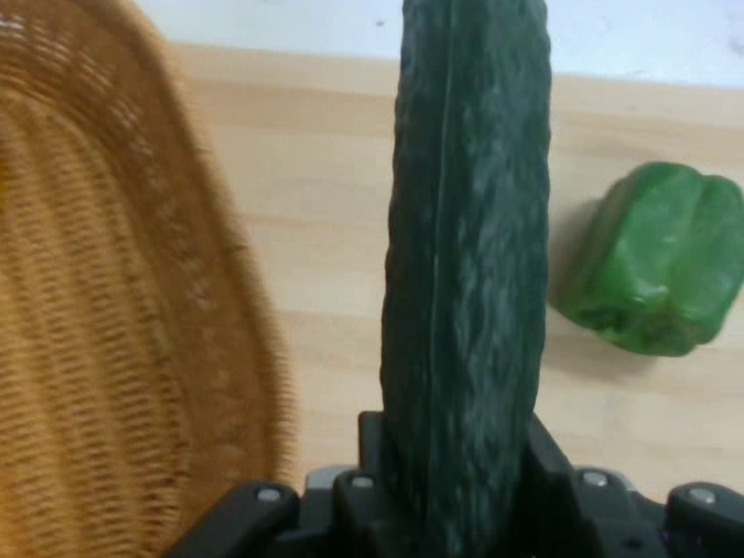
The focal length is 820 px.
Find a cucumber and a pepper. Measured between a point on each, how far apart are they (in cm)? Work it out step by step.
Cucumber: pixel (467, 255), depth ≈ 14.1 cm
Pepper: pixel (660, 260), depth ≈ 35.6 cm
Offset in the image plane ≈ 12.4 cm
Depth offset = 35.6 − 14.1 = 21.5 cm
Straight-line distance = √(offset in the image plane² + depth offset²) = √(12.4² + 21.5²) = 24.8 cm
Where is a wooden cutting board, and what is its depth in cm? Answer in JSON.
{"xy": [311, 188], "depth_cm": 41.3}
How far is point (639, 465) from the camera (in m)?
0.39
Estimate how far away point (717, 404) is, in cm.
40.1
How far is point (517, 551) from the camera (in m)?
0.15
